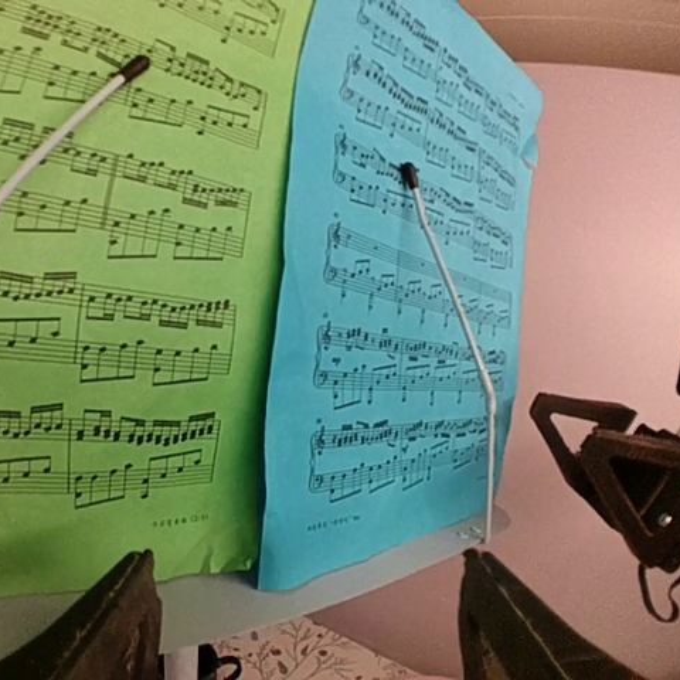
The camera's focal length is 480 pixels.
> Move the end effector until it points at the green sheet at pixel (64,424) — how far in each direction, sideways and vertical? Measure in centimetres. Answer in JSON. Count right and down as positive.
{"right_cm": -7.1, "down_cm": -0.9}
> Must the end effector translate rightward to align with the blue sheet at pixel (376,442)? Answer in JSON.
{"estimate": true}
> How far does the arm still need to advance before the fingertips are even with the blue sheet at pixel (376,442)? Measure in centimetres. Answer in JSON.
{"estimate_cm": 10.3}
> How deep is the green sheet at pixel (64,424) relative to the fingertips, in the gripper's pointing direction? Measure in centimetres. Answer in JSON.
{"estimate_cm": 4.1}
